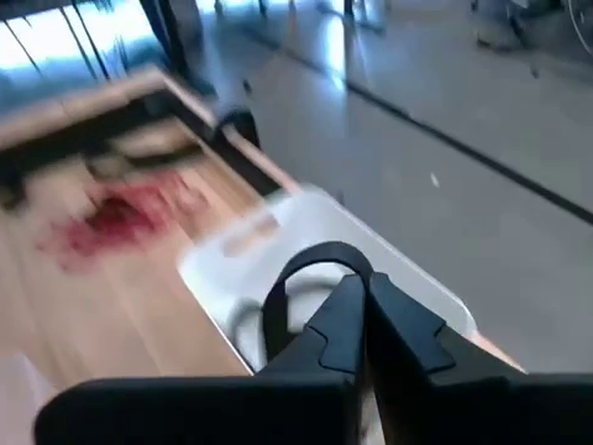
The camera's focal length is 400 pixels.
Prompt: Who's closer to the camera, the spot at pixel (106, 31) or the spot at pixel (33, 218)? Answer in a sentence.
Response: Of the spot at pixel (106, 31) and the spot at pixel (33, 218), nearest the camera position is the spot at pixel (33, 218).

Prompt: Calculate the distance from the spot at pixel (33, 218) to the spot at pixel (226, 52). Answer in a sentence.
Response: The distance of the spot at pixel (33, 218) from the spot at pixel (226, 52) is about 278.5 centimeters.

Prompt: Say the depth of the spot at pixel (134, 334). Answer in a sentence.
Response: From the look of it, the spot at pixel (134, 334) is 37.4 centimeters from the camera.

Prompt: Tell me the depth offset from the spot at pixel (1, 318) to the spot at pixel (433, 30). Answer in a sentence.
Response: The spot at pixel (433, 30) is more remote from the camera than the spot at pixel (1, 318) by 255.4 centimeters.

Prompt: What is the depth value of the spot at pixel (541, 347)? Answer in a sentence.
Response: The range from the camera to the spot at pixel (541, 347) is 118.5 centimeters.

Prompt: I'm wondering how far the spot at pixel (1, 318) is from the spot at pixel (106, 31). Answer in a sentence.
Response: The spot at pixel (106, 31) and the spot at pixel (1, 318) sit about 318.0 centimeters from each other.

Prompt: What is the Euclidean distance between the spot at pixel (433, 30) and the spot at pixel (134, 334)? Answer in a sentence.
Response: Taking depth into account, the spot at pixel (433, 30) and the spot at pixel (134, 334) are 323.7 centimeters apart.

